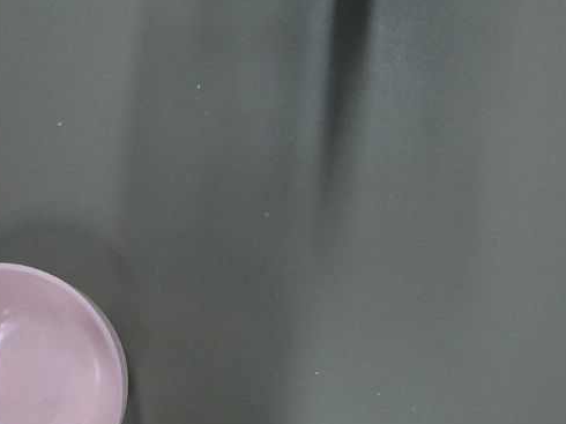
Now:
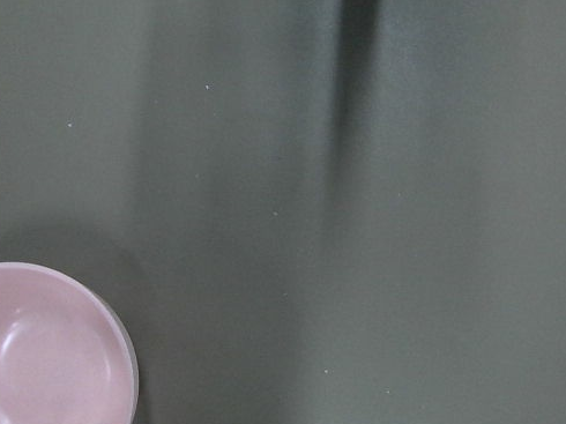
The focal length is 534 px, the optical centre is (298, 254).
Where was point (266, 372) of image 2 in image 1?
[256, 374]
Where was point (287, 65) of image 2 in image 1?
[278, 65]
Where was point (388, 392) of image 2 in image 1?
[379, 394]
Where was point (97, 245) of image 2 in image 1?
[87, 245]
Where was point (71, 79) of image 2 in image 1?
[60, 77]
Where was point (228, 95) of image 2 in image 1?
[219, 94]
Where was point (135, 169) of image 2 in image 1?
[126, 169]
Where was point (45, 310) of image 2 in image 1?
[34, 311]
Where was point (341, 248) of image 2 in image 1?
[332, 250]
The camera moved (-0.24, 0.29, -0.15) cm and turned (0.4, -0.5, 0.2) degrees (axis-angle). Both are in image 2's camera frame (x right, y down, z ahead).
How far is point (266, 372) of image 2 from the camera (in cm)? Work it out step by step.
Same point in image 1: (256, 374)
Lens distortion: small
Without the rotation = (256, 374) rotated by (-0.4, 0.5, -0.2) degrees = (261, 378)
Parallax in y = 378 − 372 = 6 px, too small to triangulate
Depth by eye ≈ 32.9 cm
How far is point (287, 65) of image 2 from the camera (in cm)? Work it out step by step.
Same point in image 1: (278, 65)
Lens distortion: small
Without the rotation = (278, 65) rotated by (-0.4, 0.5, -0.2) degrees = (282, 69)
Parallax in x = 282 − 287 = -5 px, too small to triangulate
Depth by eye ≈ 33.6 cm
